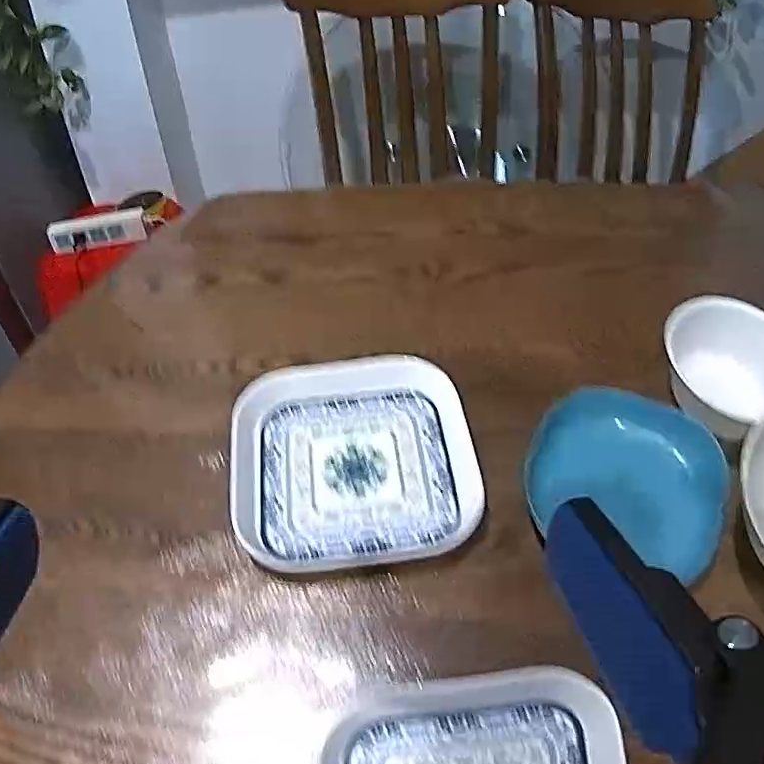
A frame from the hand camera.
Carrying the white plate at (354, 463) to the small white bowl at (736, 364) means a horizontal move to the right in the frame.
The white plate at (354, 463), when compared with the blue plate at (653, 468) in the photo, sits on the left.
